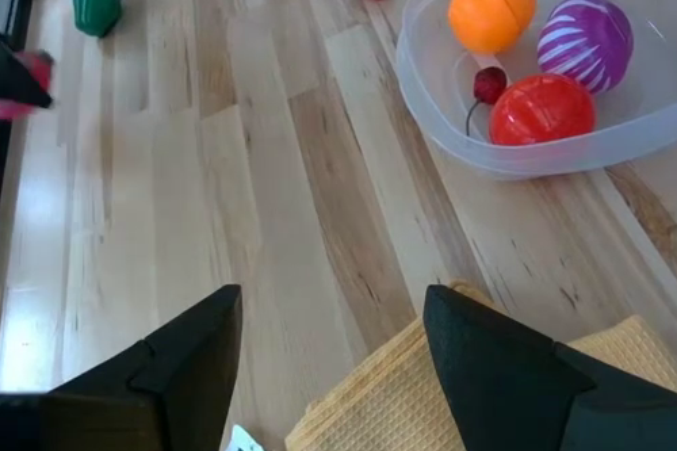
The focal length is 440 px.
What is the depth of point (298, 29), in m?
0.408
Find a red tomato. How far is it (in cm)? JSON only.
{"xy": [544, 107], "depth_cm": 24.4}
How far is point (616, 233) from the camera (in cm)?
24.8
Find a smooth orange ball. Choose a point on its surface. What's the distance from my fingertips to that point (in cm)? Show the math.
Where the fingertips would meet: pixel (343, 308), depth ≈ 11.0 cm
Smooth orange ball: pixel (493, 8), depth ≈ 27.7 cm
Forward = object depth - fingertip depth = 27.7 - 11.0 = 16.7 cm
Right of the fingertips ≈ 11.1 cm
Down from the fingertips ≈ -16.1 cm
Total distance = √(forward² + right² + down²) = √(16.7² + 11.1² + (-16.1)²) = 25.7 cm
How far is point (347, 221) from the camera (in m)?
0.309
